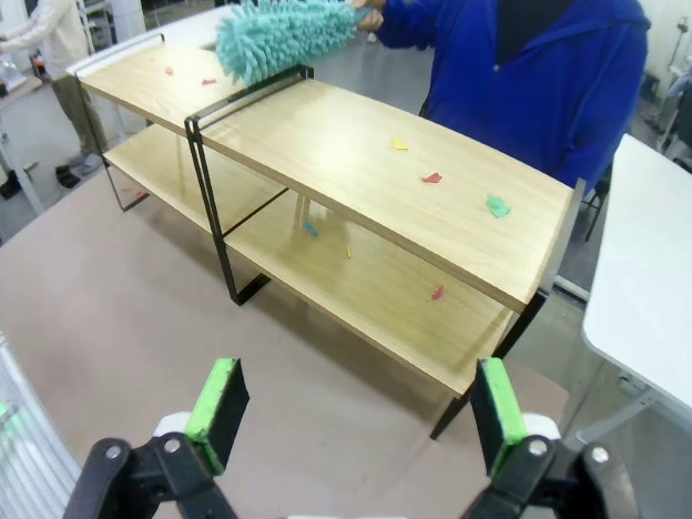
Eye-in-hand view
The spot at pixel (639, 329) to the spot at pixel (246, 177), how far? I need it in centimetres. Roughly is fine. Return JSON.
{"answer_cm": 85}

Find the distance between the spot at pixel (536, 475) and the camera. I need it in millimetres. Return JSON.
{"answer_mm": 75}

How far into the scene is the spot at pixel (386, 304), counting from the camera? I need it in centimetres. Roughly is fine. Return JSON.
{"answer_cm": 51}

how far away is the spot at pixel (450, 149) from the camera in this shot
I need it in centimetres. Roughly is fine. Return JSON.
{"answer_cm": 43}

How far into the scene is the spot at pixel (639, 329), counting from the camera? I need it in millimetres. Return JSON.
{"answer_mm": 693}

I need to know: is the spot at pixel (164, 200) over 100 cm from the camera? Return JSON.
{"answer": false}

